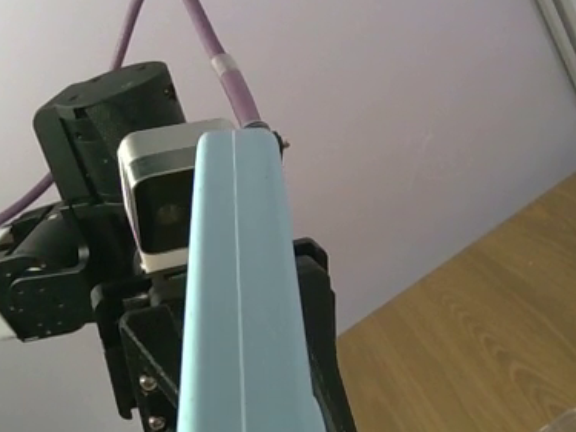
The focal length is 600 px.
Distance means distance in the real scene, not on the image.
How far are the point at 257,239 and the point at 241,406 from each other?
1.21 inches

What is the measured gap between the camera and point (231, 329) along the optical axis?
8.0cm

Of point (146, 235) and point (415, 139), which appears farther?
point (415, 139)

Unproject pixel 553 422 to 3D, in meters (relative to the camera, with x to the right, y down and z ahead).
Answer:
(0.229, 0.178, 0.518)

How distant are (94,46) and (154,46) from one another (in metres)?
0.069

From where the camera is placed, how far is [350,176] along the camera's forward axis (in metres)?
0.811

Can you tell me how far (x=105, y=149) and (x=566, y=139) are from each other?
0.738 m

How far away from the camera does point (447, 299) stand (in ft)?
2.440

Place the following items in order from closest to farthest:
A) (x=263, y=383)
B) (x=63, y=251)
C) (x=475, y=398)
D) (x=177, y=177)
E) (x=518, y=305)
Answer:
(x=263, y=383), (x=177, y=177), (x=63, y=251), (x=475, y=398), (x=518, y=305)

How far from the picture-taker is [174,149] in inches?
8.28

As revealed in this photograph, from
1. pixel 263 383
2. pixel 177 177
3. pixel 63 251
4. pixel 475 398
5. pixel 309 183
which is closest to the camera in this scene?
pixel 263 383

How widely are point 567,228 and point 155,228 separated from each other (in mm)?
628

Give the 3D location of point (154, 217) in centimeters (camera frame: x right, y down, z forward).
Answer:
(-4.8, 0.1, 21.5)

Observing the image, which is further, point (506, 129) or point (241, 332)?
point (506, 129)

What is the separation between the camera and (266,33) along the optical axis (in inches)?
28.91

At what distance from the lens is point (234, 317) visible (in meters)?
0.082

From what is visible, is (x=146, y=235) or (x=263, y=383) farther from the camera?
(x=146, y=235)

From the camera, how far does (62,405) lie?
84.0 cm

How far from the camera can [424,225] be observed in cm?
85.3

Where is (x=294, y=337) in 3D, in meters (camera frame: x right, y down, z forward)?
(0.001, 0.016, 0.081)

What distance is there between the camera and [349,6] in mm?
744

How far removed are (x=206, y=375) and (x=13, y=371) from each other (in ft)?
2.785

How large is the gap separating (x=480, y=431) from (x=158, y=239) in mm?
449
